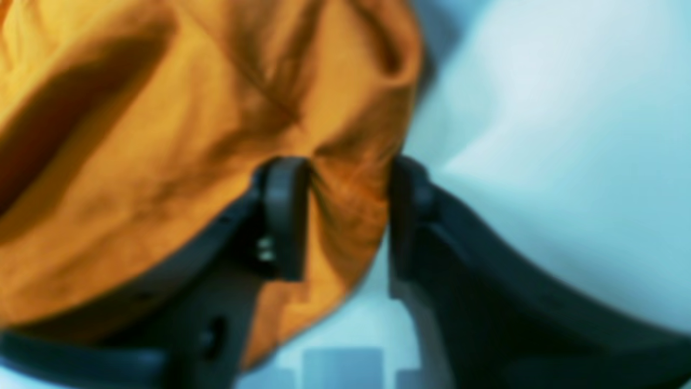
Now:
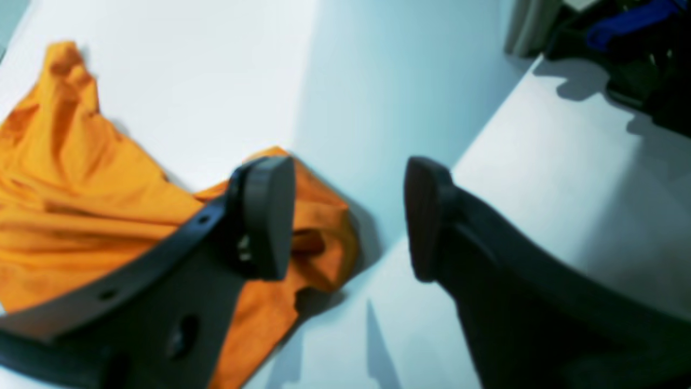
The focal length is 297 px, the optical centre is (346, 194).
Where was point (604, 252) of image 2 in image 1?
out of view
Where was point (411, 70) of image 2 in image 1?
out of view
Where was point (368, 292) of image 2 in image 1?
[435, 120]
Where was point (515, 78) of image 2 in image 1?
out of view
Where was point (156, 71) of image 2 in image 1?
out of view
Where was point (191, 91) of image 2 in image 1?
out of view
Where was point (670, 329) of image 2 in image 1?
on the gripper
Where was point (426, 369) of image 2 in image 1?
[557, 246]
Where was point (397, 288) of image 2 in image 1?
[493, 104]
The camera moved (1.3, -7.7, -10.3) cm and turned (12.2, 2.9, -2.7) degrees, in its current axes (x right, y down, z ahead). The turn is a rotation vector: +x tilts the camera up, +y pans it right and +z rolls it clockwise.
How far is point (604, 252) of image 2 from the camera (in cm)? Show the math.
Same point in image 1: out of view, so can't triangulate
Estimated depth: about 19.1 cm
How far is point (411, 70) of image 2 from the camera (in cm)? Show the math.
Same point in image 1: out of view, so can't triangulate
Estimated depth: about 25.8 cm
